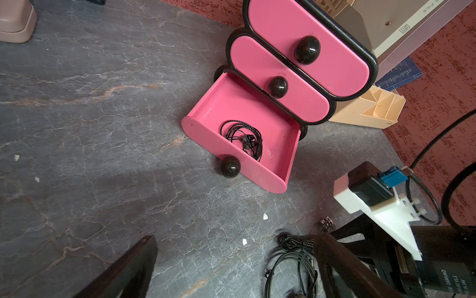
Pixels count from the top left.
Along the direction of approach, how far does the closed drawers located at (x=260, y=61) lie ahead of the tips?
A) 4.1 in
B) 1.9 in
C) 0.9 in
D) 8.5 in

D) 8.5 in

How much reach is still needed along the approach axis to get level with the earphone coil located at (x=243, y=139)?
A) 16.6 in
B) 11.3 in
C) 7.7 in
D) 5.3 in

C) 7.7 in

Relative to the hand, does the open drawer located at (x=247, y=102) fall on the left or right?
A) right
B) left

A) right

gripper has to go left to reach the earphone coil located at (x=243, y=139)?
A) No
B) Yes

A) No

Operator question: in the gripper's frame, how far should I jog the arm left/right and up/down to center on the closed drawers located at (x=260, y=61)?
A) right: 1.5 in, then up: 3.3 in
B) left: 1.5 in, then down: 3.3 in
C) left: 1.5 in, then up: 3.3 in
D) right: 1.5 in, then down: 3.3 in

A) right: 1.5 in, then up: 3.3 in

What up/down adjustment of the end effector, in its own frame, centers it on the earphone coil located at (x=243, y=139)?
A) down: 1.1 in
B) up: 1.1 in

A) down: 1.1 in

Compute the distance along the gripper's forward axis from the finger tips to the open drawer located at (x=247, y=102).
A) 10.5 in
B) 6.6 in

A) 10.5 in

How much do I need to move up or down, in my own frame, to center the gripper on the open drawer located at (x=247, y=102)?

Up: 0.5 in.

